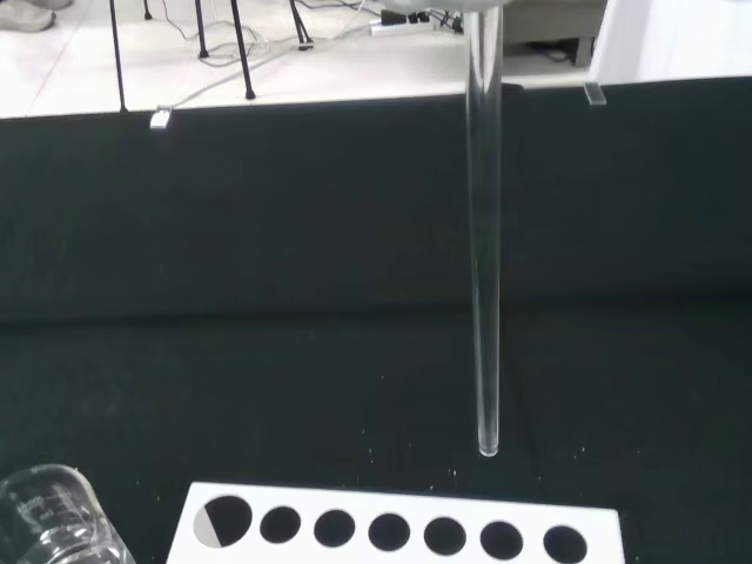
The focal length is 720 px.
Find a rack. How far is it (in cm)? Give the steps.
Position in the image: (401, 529)
Edge pixels: (179, 523), (618, 523)
Size in pixels = 618 - 179 = 439 px
True size: about 23.0 cm
Depth = focal length * true size / size in pixels = 720 * 23.0 / 439 = 37.7 cm
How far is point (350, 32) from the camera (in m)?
2.663
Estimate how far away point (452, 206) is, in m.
0.697
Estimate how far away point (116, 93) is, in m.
2.435
